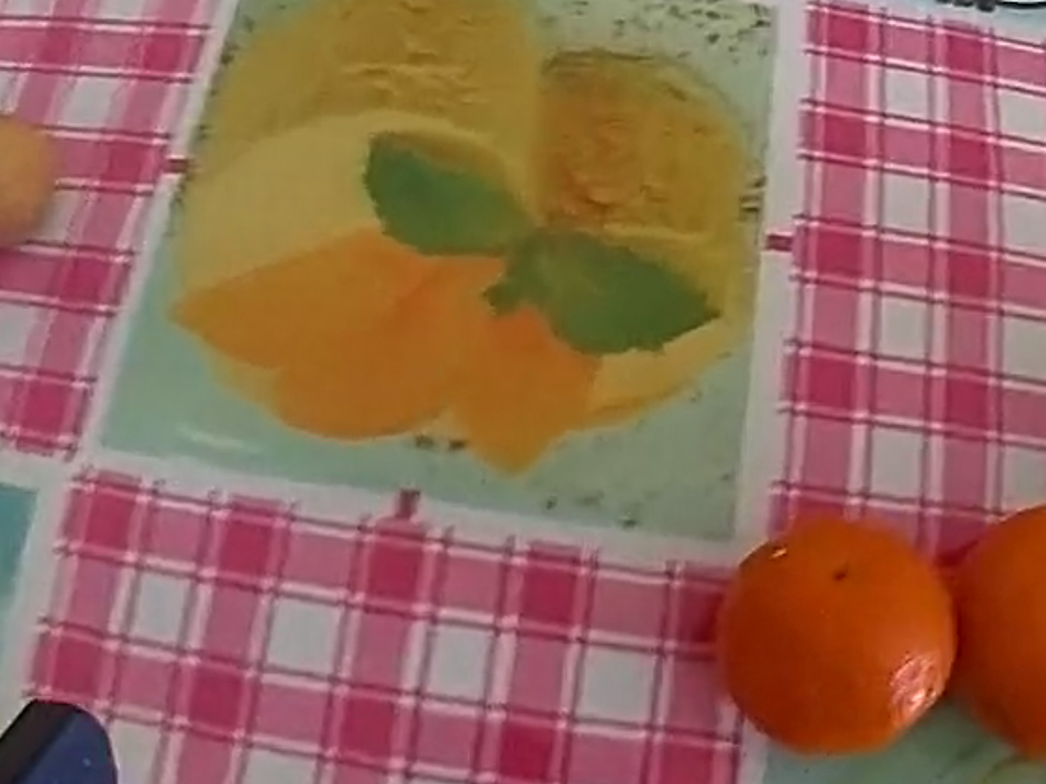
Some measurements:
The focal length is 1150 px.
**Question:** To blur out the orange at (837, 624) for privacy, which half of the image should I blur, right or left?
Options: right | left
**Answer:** right

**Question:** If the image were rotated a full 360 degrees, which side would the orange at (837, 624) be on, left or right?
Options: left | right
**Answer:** right

